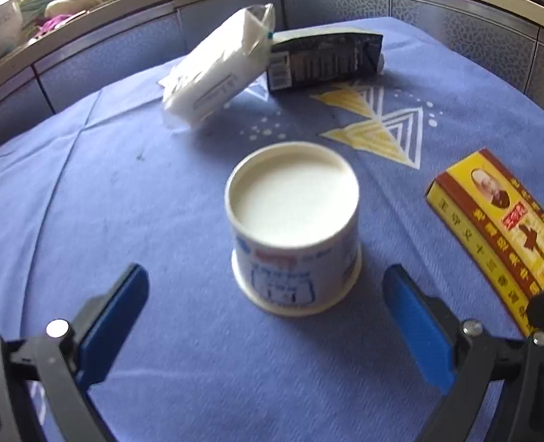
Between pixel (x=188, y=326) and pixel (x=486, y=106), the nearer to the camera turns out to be pixel (x=188, y=326).
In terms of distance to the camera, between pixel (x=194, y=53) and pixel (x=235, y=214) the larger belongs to pixel (x=194, y=53).
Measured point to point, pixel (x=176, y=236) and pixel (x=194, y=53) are 14.5 centimeters apart.
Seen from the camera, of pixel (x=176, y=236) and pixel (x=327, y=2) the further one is pixel (x=327, y=2).
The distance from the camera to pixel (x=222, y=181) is 19.3 centimeters.
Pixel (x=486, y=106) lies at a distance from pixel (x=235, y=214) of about 26.3 centimeters.
